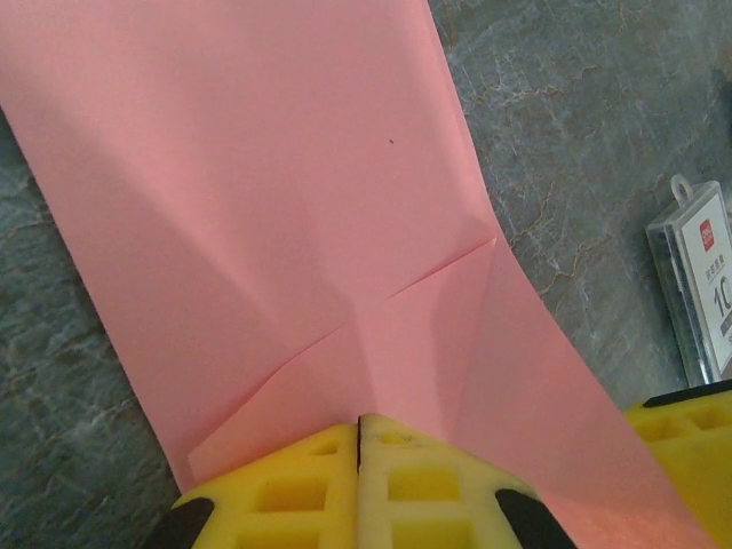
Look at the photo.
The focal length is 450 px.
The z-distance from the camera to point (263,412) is 8.5 centimetres.
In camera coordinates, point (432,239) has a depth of 11.3 centimetres.
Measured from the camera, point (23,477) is 6.4 centimetres away.
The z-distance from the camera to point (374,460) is 7.1 centimetres.
